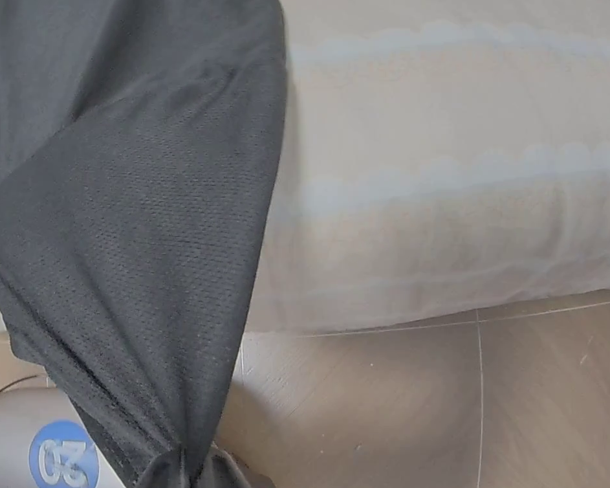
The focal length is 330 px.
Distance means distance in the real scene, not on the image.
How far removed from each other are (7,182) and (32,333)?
0.097 m

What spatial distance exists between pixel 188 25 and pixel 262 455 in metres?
0.568

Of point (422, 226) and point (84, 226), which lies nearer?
point (84, 226)

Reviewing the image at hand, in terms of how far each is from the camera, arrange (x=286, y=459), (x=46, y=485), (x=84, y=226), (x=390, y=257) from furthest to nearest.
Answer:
1. (x=286, y=459)
2. (x=46, y=485)
3. (x=390, y=257)
4. (x=84, y=226)

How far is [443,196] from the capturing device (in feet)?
0.540

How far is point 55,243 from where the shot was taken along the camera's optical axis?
122 millimetres

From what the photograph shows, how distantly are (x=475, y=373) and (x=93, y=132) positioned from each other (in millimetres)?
620

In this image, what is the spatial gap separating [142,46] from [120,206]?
103 millimetres

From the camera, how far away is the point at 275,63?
0.514ft

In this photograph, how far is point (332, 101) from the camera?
0.163 m

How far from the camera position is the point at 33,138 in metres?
0.143

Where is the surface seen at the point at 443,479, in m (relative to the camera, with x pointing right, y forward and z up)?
(0.257, 0.492, -0.368)

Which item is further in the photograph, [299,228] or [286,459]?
[286,459]

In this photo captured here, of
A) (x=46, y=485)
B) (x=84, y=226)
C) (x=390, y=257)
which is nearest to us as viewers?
(x=84, y=226)

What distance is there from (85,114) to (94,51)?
0.138 ft

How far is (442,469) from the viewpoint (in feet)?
1.629

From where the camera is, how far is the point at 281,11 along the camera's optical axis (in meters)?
0.176

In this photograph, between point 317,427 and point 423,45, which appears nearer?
point 423,45

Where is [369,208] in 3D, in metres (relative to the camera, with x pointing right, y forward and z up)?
(0.030, 0.162, 0.016)

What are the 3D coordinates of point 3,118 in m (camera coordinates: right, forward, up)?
(-0.175, 0.144, 0.085)

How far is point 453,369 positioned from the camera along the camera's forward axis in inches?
21.35

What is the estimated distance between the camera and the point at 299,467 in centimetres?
48.6

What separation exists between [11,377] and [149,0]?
731 mm
